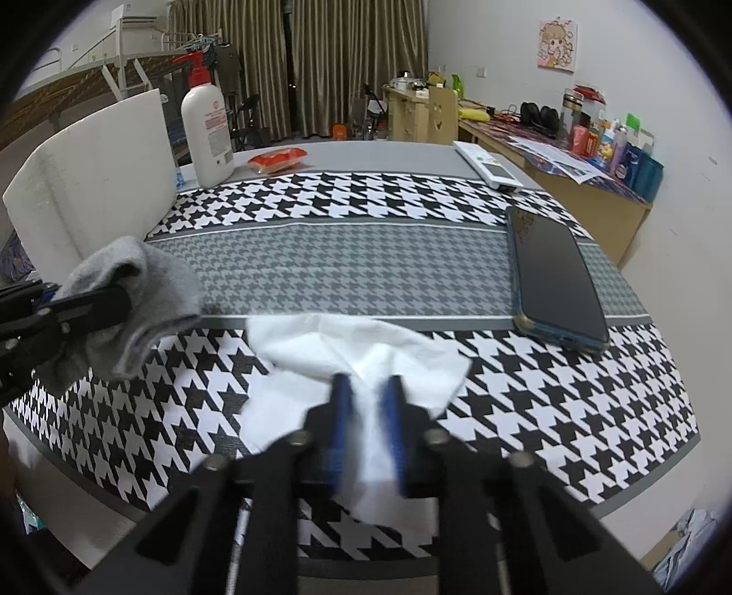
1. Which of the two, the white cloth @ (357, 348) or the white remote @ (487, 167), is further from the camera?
The white remote
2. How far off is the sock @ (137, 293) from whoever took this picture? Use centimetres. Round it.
10 cm
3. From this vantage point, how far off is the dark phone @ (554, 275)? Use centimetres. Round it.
17 cm
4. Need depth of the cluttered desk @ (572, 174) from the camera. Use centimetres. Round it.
44 cm
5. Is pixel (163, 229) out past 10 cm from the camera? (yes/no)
Yes
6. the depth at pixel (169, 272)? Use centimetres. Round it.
12 cm
